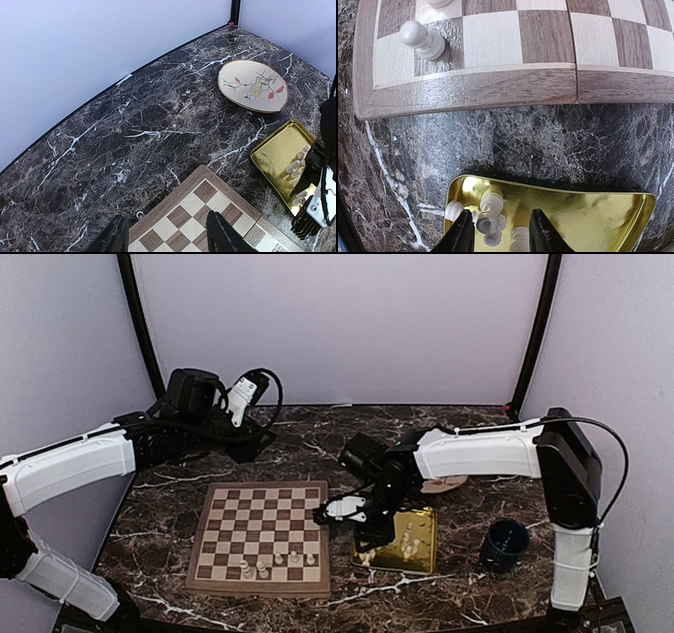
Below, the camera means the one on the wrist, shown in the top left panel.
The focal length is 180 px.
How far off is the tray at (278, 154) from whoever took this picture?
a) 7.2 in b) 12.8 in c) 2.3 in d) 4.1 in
b)
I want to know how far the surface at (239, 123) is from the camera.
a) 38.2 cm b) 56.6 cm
a)
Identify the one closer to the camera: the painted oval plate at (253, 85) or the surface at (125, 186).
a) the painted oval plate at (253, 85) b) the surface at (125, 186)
b)
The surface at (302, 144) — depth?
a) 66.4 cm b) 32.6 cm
b)
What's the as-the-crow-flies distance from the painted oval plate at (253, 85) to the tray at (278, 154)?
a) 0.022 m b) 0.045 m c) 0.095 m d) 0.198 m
d)
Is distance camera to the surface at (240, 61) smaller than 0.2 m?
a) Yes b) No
b)
